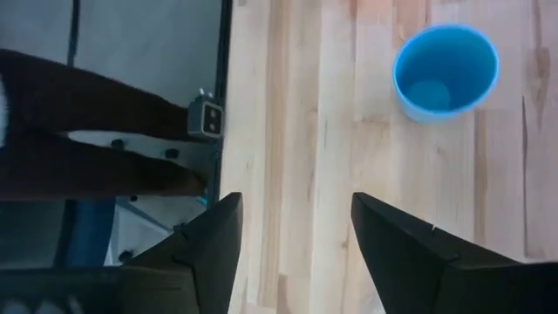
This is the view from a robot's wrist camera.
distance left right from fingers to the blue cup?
right: 0.161 metres

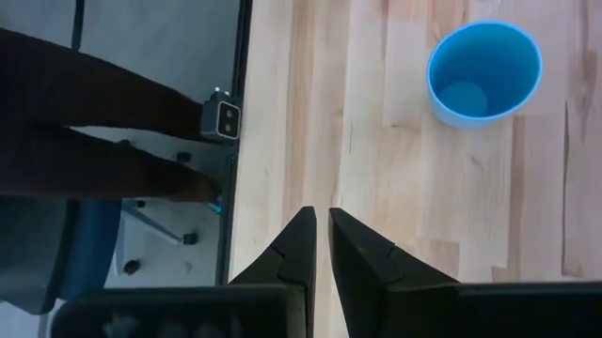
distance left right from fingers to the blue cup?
right: 0.169 metres

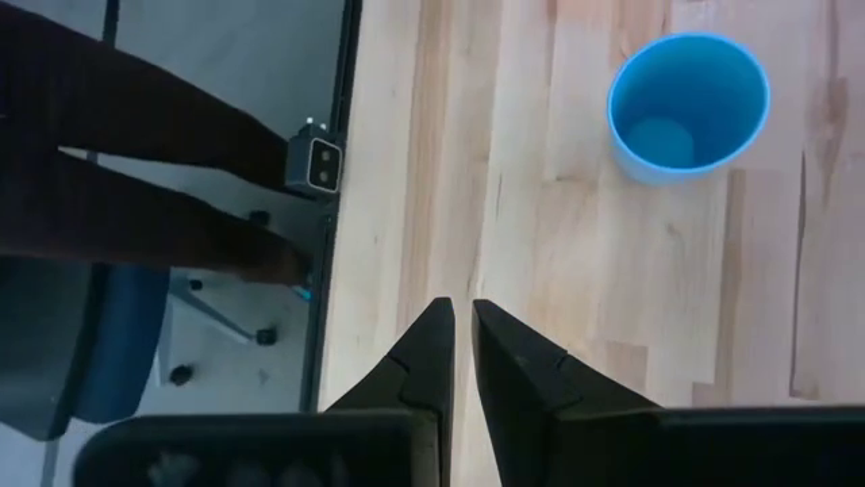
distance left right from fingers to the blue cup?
right: 0.160 metres

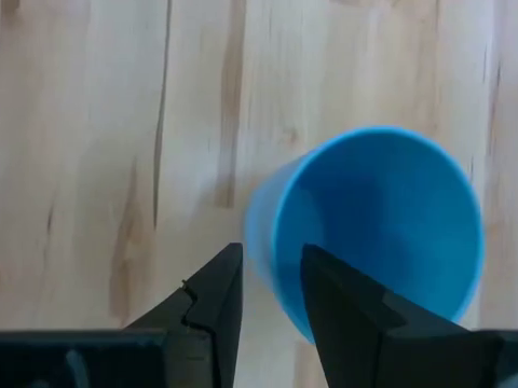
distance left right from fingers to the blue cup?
right: 0.050 metres

